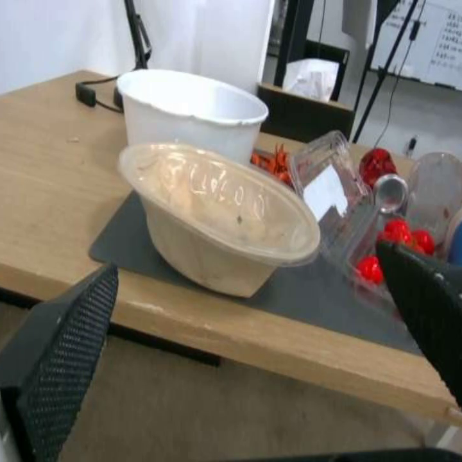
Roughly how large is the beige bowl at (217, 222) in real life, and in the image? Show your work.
Actual size: about 14.3 cm
Endpoints: (137, 191), (310, 259)
Size in the image = sqrt((310 - 137)^2 + (259 - 191)^2) = 186 px
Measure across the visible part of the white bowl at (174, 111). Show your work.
Actual size: about 17.4 cm
Endpoints: (123, 103), (259, 126)
Size in the image = sqrt((259 - 123)^2 + (126 - 103)^2) = 138 px
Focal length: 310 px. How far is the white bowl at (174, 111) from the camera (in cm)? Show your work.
Depth = focal length * actual size / size in the image = 310 * 17.4 / 138 = 39.1 cm
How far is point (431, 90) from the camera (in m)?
2.511
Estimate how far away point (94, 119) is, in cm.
57.1
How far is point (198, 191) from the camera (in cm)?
34.8
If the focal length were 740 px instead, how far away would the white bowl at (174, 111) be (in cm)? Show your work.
Depth = focal length * actual size / size in the image = 740 * 17.4 / 138 = 93.3 cm
